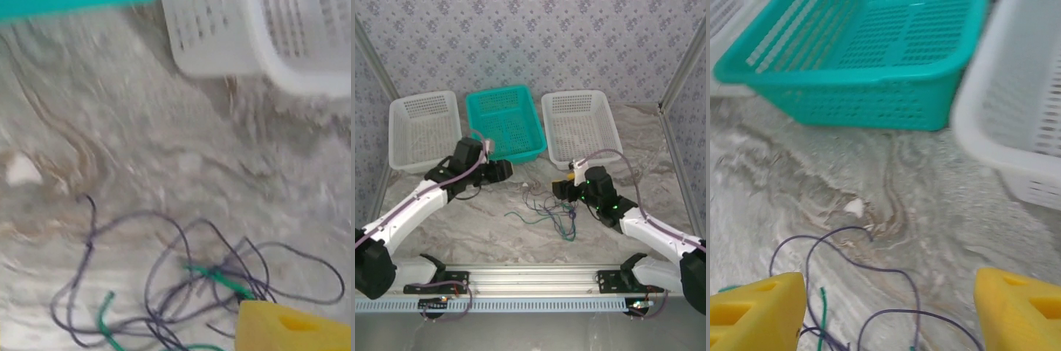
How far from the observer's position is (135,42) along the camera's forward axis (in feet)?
1.058

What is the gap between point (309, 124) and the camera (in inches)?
17.85

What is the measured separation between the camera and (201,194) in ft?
1.152

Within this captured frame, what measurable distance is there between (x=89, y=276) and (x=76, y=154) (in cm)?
7.6

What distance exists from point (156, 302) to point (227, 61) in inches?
6.49

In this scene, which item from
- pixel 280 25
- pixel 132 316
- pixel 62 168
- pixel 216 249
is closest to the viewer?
pixel 62 168

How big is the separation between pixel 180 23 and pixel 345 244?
0.923 ft

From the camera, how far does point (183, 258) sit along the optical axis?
333 mm

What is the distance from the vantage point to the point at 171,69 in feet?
1.126

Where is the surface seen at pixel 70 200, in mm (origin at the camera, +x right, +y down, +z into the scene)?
(-64, 15, 277)

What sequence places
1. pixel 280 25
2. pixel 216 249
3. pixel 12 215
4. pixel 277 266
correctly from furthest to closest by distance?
pixel 280 25, pixel 277 266, pixel 216 249, pixel 12 215

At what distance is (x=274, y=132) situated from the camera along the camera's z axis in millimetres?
418

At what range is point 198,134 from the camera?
0.355m

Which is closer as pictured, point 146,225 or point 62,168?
point 62,168

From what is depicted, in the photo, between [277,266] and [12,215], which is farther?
[277,266]

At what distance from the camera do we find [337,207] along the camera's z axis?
1.541 feet

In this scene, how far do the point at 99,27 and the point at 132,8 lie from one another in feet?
0.115

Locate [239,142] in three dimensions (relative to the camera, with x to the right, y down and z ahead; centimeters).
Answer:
(5.1, -2.8, 38.6)

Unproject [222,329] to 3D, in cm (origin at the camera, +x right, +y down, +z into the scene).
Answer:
(3.4, 11.3, 35.2)

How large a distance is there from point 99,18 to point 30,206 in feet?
0.450

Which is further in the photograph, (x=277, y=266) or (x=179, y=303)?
(x=277, y=266)

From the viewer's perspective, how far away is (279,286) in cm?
40.0

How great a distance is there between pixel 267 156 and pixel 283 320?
330 mm
